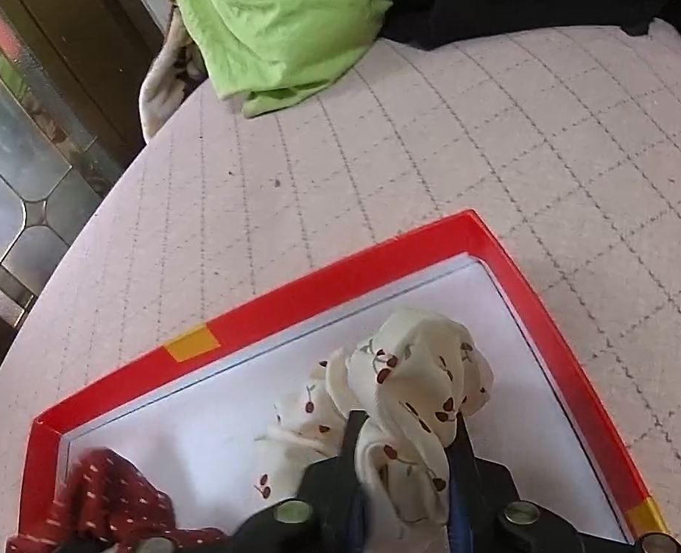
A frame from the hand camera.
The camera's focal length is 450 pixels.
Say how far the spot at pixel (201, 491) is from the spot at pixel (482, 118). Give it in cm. 24 cm
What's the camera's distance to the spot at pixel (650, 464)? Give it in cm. 11 cm
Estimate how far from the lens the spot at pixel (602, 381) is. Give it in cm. 14 cm
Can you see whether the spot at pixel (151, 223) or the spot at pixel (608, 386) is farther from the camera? the spot at pixel (151, 223)
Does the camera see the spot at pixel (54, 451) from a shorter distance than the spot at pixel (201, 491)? no
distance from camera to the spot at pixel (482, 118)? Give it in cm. 24 cm
